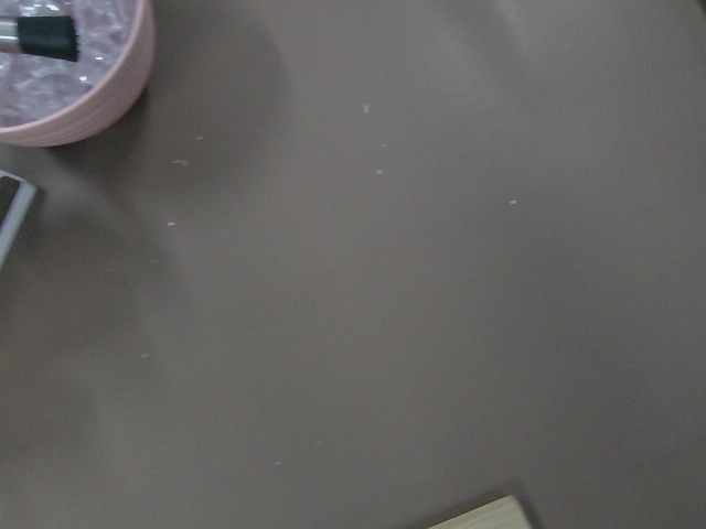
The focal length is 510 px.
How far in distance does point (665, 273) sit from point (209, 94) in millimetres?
415

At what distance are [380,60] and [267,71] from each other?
10.0 cm

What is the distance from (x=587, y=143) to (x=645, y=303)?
14.2cm

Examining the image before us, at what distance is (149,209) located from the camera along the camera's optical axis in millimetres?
432

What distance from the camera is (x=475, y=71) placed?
0.453 m

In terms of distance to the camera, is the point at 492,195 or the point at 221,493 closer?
the point at 221,493

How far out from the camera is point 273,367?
40.8 centimetres

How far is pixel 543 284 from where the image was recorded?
419 millimetres

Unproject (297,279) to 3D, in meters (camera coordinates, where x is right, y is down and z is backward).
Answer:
(-0.046, 0.010, -0.421)

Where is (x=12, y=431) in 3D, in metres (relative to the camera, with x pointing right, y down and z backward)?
(-0.268, 0.129, -0.402)

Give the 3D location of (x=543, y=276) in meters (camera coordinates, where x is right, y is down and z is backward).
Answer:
(0.155, 0.007, -0.420)

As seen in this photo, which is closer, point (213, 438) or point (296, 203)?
point (213, 438)

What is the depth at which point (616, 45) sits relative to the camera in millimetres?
457

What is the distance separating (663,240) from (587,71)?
0.162 meters

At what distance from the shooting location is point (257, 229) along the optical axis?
0.428 meters

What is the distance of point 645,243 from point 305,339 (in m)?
0.292

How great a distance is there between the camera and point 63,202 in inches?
17.07

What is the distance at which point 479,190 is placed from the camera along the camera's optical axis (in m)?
0.433

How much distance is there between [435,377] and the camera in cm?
40.6

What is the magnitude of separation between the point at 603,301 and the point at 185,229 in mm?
348

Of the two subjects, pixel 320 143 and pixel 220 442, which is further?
pixel 320 143
